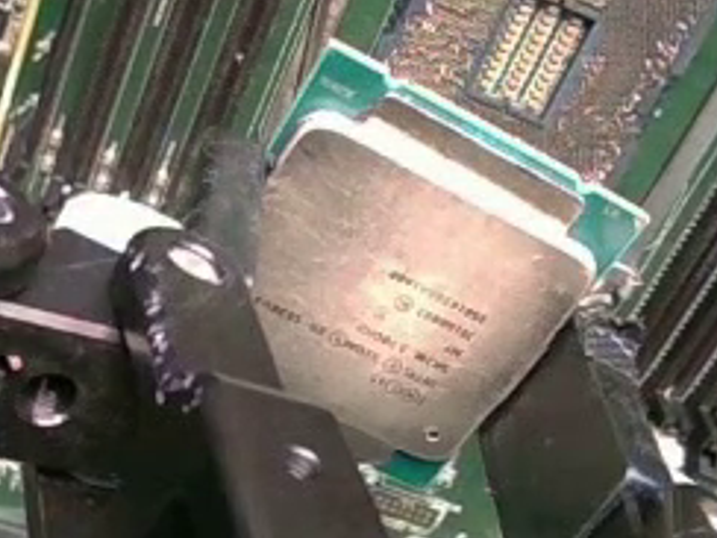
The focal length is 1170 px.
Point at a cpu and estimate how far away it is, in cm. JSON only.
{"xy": [445, 277], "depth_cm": 13.5}
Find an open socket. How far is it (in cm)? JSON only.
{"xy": [559, 1], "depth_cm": 19.6}
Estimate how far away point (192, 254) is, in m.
0.117
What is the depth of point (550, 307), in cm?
14.0
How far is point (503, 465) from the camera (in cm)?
14.8
